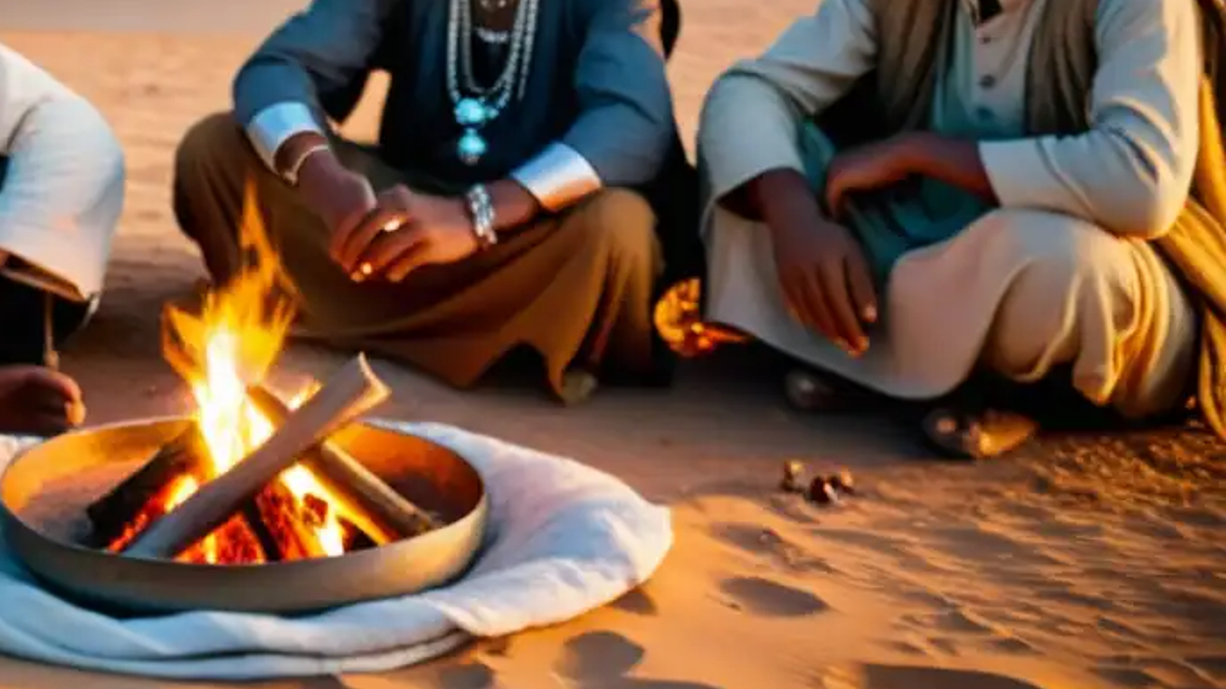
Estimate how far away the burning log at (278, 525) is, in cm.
385.9
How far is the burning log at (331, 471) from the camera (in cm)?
382.0
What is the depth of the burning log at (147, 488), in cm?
388.7
